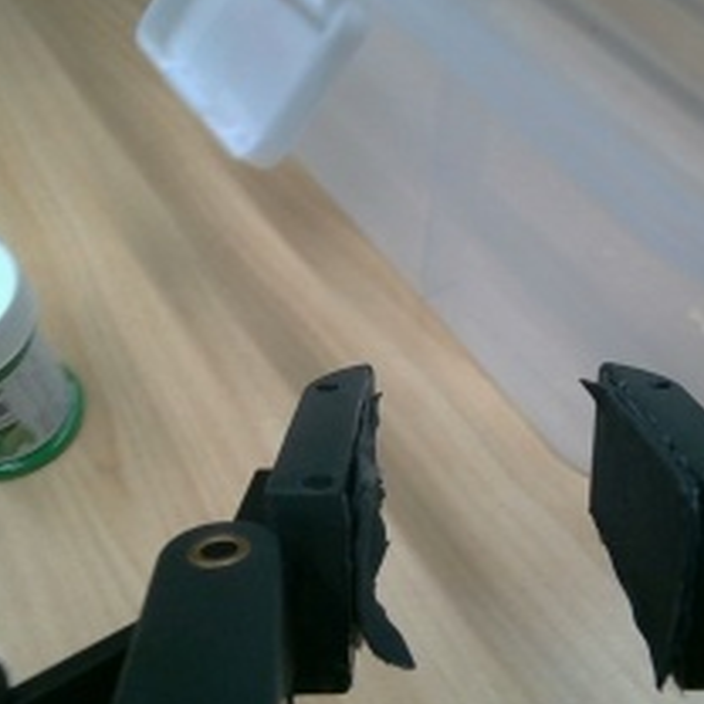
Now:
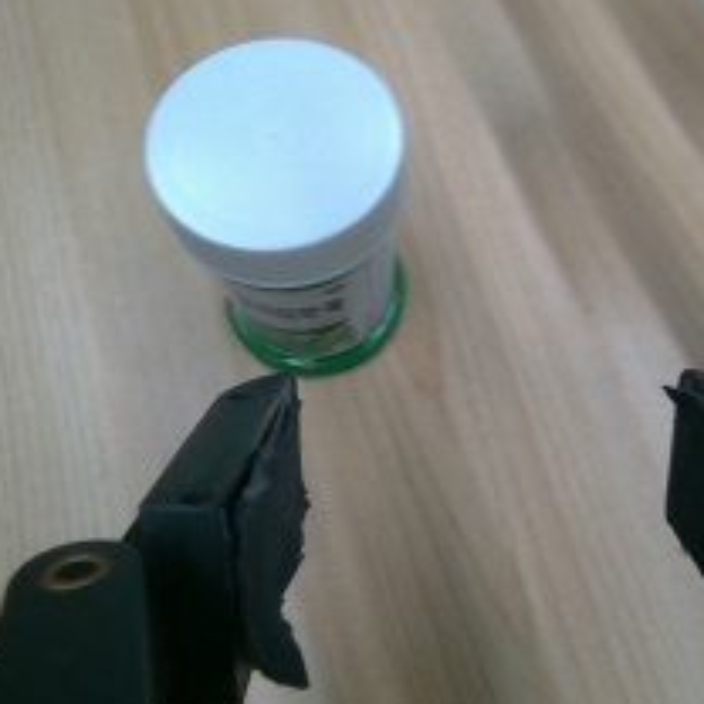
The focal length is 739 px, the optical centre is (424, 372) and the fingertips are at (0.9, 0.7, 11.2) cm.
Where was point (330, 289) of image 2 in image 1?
out of view
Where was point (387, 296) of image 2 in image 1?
[59, 402]
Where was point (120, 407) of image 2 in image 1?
out of view
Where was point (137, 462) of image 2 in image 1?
out of view
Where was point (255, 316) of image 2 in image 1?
out of view
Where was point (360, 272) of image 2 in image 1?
[13, 376]
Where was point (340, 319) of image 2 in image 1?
[13, 421]
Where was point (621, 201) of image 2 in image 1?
[251, 308]
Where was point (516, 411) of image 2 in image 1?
[179, 471]
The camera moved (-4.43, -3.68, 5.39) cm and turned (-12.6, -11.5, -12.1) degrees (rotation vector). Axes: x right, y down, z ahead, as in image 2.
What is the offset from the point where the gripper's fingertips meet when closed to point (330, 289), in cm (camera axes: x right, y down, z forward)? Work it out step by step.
In image 1: out of view, so can't triangulate
Depth ≈ 12.7 cm
Right of the camera = (x − centre x) × depth ÷ focal length = (330 − 424) × 12.7 ÷ 739 = -1.6 cm
Down from the camera = (y − centre y) × depth ÷ focal length = (289 − 372) × 12.7 ÷ 739 = -1.4 cm
Offset = (right, down, depth) − fingertips = (-1.6, -1.4, 12.7) − (0.9, 0.7, 11.2) = (-2.5, -2.1, 1.5) cm
Between the fingers? no
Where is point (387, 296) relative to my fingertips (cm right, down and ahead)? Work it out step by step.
In image 1: (59, 402)
Lens distortion: small
Corrected for the turn = (59, 402) rotated by (12.6, 11.5, 12.1) degrees = (240, 184)
Shift in x = 240 − 387 = -147 px
Pixels from centre = 240 − 424 = -184 px
Depth = (focal length × move right − pixels from centre × move ahead) ÷ shift = (739 × (-4.43) − (-184) × 5.39) ÷ (-147) = (-3273.77 − (-991.76)) ÷ (-147) = -2282.01 ÷ (-147) = 15.5 cm
Right of the camera = (x − centre x) × depth ÷ focal length = (387 − 424) × 15.5 ÷ 739 = -0.8 cm
Down from the camera = (y − centre y) × depth ÷ focal length = (296 − 372) × 15.5 ÷ 739 = -1.6 cm
Offset = (right, down, depth) − fingertips = (-0.8, -1.6, 15.5) − (0.9, 0.7, 11.2) = (-1.7, -2.3, 4.3) cm
Between the fingers? no
